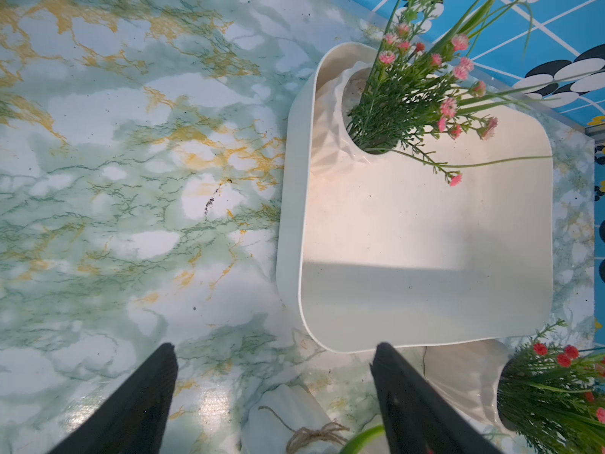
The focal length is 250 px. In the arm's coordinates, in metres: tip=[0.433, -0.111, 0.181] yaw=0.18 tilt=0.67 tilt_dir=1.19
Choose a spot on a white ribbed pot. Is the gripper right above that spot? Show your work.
White ribbed pot: at (464, 367)
Where the gripper would land: (204, 282)
Gap right in the image: about 0.294 m
Gap up in the image: about -0.105 m
Image right, in the arm's axes = (cos(yaw), sin(yaw)) = (cos(0.18), sin(0.18)) = (0.984, 0.179)
Image up, in the arm's axes = (-sin(yaw), cos(yaw)) = (-0.179, 0.984)
Move = gap right * image right + gap up * image up = 0.294 * (0.984, 0.179) + (-0.105) * (-0.179, 0.984) = (0.308, -0.051) m
Target = tip + move = (0.433, -0.111) + (0.308, -0.051) = (0.741, -0.162) m
Distance to move = sqrt(0.308^2 + (-0.051)^2) = 0.312 m
Lined up (within 0.02 m)? 0.312 >= 0.02, so no
